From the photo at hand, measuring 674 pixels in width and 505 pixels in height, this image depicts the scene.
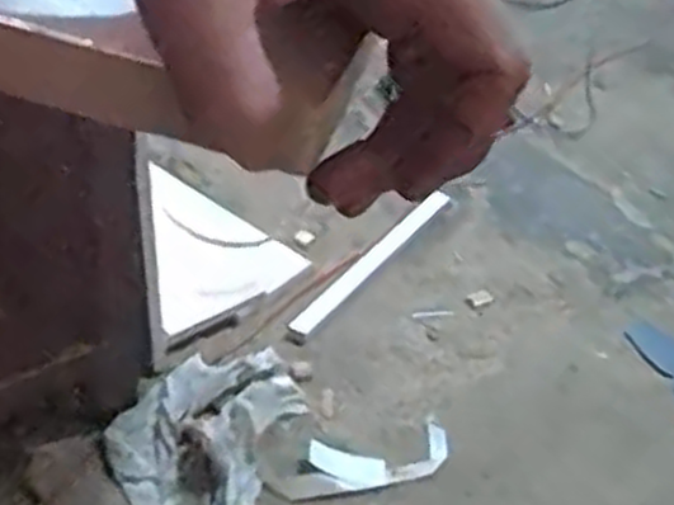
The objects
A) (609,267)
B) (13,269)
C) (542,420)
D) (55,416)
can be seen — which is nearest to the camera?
(13,269)

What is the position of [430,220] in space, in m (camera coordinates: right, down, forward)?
(0.154, -0.053, 1.601)

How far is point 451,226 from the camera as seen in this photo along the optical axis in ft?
5.29

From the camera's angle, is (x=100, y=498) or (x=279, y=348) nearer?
(x=100, y=498)

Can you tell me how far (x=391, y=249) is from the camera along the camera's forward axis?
1.51m

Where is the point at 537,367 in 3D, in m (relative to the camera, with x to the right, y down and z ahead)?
(0.283, 0.162, 1.368)

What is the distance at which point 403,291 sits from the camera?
4.887ft

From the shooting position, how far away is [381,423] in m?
1.27

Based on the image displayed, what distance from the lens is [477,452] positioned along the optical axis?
124.1cm

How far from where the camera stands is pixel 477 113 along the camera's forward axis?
9.85 inches

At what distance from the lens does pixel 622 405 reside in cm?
131.9

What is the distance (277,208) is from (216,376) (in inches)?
15.45

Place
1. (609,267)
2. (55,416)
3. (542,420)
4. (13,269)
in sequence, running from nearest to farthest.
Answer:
1. (13,269)
2. (55,416)
3. (542,420)
4. (609,267)

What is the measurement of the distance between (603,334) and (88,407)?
2.414 ft

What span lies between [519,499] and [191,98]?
1028mm

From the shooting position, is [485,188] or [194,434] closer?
[194,434]

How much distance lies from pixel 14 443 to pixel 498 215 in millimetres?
880

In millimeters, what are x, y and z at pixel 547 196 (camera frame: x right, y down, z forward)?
(378, -101, 1738)

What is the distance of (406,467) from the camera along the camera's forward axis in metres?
1.22

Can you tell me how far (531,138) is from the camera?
6.202 feet

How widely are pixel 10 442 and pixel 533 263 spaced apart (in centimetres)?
83.1

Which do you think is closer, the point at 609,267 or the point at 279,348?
the point at 279,348

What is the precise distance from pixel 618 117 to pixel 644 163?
0.611 ft
